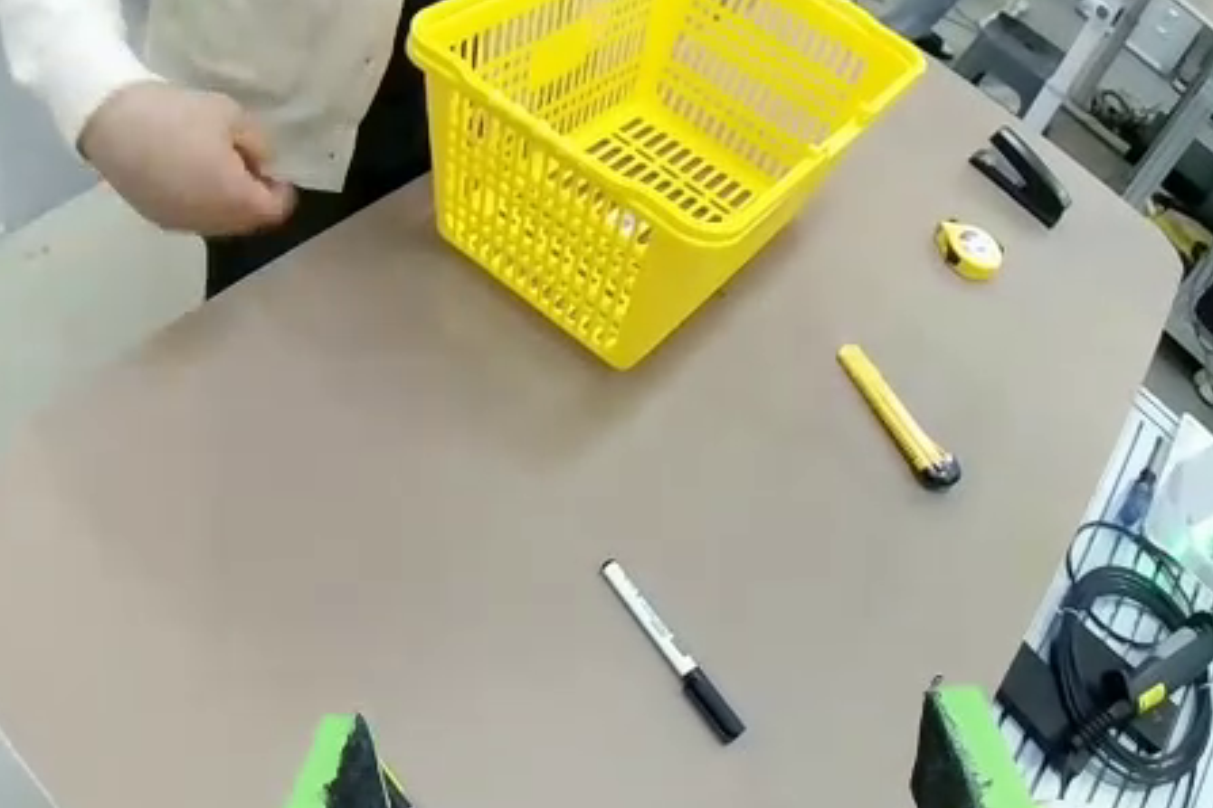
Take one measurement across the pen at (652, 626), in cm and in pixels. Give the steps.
Actual size ≈ 13.8 cm
Edge pixels: (605, 563), (737, 739)
Size in pixels = √((737 - 605)² + (739 - 563)²) = 220 px
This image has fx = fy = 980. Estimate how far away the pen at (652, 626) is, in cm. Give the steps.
Depth = focal length × actual size / size in pixels = 980 × 13.8 / 220 = 61.5 cm
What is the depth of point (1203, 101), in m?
1.960
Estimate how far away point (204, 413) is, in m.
0.607
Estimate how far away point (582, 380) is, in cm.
70.2
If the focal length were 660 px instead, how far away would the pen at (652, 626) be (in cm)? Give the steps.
Depth = focal length × actual size / size in pixels = 660 × 13.8 / 220 = 41.4 cm
